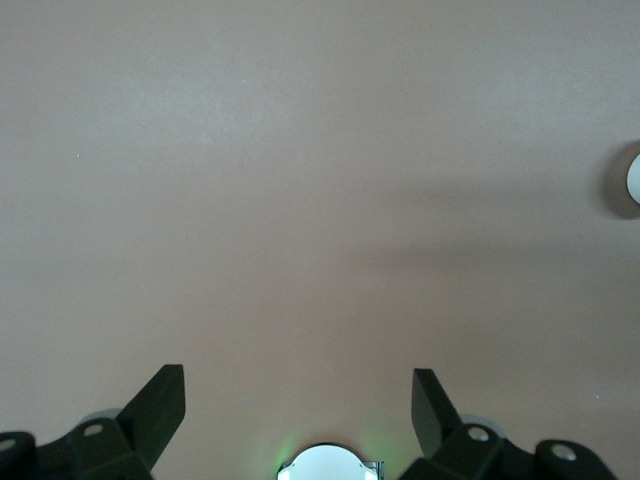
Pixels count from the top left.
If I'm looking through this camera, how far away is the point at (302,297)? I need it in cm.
64.4cm

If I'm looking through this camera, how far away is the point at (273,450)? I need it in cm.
71.5cm

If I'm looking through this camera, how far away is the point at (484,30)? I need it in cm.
54.5cm

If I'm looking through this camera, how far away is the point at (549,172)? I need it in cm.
58.8cm

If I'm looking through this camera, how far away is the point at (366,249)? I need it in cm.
62.3cm

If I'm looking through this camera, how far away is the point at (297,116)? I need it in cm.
57.8cm

